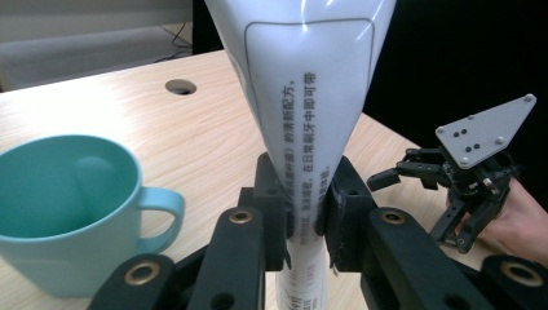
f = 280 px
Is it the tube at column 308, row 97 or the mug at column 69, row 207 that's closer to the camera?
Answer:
The tube
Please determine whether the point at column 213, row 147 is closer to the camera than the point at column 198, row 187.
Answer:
No
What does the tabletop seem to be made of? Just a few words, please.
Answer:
Light wood or wood-look laminate
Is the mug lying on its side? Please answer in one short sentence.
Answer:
No, the mug is standing upright.
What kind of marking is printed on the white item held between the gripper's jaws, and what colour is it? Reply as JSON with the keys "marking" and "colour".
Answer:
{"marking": "lines of Chinese text", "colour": "dark grey"}
